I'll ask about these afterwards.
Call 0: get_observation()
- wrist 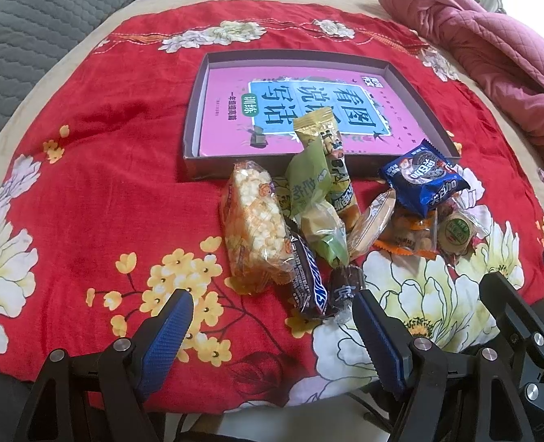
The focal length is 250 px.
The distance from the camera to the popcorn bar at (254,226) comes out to 0.158 m.
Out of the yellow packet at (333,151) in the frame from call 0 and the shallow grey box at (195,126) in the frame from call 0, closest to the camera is the yellow packet.
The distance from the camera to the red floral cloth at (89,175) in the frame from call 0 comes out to 0.213 m.
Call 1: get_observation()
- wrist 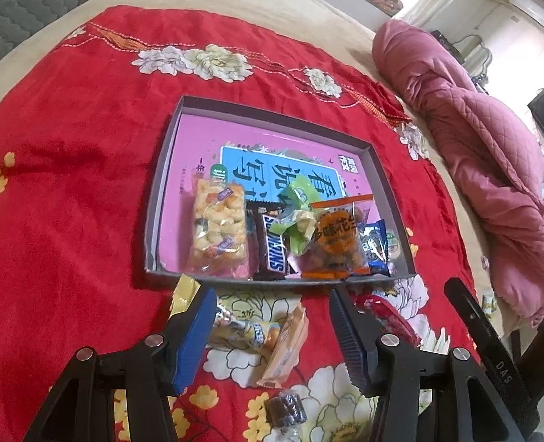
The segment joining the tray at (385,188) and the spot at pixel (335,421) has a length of 0.313 m.
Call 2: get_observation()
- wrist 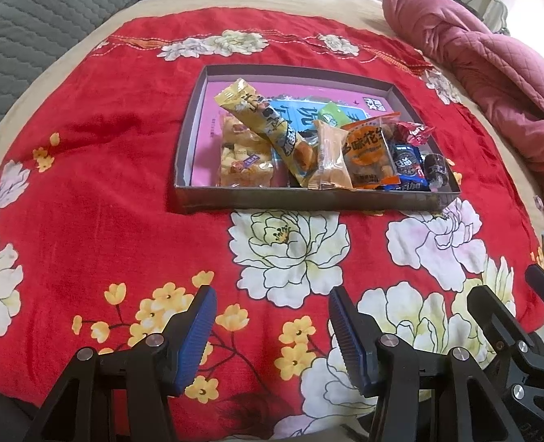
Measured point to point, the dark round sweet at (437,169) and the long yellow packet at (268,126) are 0.179 m apart.
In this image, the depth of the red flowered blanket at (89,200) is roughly 0.195 m.
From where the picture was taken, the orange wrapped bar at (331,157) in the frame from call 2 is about 0.200 m away.
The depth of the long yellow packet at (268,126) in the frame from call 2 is 0.201 m.
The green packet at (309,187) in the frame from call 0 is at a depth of 0.188 m.
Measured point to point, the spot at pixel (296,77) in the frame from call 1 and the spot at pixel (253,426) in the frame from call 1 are 0.531 m apart.
